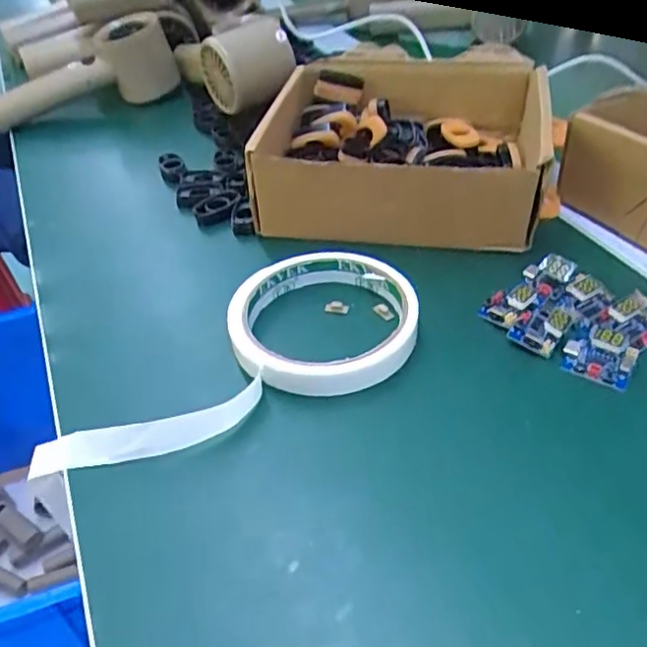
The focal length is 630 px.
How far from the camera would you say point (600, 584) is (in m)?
0.217

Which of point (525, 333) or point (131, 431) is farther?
point (525, 333)

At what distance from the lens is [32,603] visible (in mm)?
601

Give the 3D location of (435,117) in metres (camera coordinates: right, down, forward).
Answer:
(0.078, -0.145, 0.444)

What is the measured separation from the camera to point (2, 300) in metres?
0.959

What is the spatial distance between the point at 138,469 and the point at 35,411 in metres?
0.889

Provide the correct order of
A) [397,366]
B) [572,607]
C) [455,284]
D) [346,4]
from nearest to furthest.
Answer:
[572,607], [397,366], [455,284], [346,4]

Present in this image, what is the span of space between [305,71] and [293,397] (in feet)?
0.808

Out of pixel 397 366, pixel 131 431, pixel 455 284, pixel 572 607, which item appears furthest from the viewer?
pixel 455 284

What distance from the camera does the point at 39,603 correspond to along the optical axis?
60.4 centimetres

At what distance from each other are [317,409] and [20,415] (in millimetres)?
933

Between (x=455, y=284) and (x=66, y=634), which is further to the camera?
(x=66, y=634)

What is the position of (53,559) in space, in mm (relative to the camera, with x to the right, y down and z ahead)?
(-389, 341, 910)

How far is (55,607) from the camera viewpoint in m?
0.616

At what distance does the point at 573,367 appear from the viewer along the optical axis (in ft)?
0.946

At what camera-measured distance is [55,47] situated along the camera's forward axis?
0.582 m

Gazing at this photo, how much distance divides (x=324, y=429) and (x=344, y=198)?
0.132 m

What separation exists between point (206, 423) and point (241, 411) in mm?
17

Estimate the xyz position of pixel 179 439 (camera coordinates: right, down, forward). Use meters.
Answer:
(-0.060, 0.048, 0.264)

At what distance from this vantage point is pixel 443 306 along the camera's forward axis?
1.076ft

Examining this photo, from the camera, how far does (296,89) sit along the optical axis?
0.420 meters

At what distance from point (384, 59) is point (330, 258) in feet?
0.573

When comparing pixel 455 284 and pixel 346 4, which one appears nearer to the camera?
pixel 455 284
